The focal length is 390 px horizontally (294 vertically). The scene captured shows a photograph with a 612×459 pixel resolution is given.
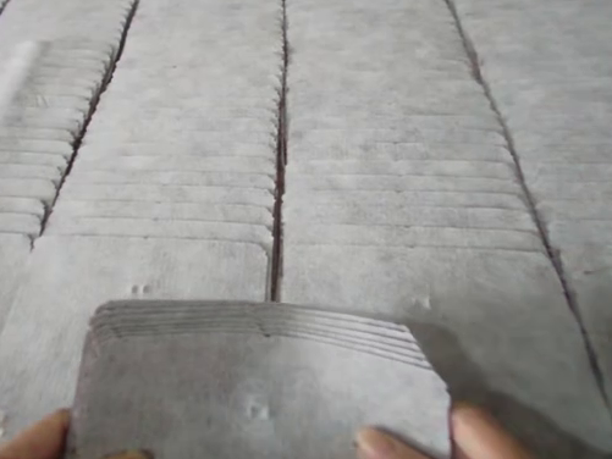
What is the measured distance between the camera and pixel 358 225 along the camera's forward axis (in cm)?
27.2

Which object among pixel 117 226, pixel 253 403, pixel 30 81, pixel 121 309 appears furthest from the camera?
pixel 30 81

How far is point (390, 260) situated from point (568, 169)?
153 mm

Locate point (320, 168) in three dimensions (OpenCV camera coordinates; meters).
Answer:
(0.010, -0.060, 0.288)

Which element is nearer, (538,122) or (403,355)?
(403,355)

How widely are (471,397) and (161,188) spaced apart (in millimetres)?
239

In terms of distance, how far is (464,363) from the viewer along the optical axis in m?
0.249

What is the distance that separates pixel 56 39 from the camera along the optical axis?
1.066 feet

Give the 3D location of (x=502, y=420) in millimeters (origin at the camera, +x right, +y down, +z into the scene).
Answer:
(93, 122, 242)

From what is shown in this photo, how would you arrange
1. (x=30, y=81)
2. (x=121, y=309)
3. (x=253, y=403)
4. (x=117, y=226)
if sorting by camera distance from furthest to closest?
(x=30, y=81)
(x=117, y=226)
(x=253, y=403)
(x=121, y=309)

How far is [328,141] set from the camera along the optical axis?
11.73 inches

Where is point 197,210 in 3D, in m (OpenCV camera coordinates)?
(-0.076, -0.017, 0.266)

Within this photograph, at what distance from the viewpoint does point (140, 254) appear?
251 mm

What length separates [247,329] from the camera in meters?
0.208

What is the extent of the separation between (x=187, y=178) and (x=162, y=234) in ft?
0.190

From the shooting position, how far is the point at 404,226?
27.3 cm

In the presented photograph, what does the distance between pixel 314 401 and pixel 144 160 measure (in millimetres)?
224

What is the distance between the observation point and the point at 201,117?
11.70 inches

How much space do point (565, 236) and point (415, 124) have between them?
0.136 metres

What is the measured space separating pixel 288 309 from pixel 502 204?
170 mm

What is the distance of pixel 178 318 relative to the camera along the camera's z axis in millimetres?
197

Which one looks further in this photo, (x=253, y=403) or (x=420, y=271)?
(x=420, y=271)
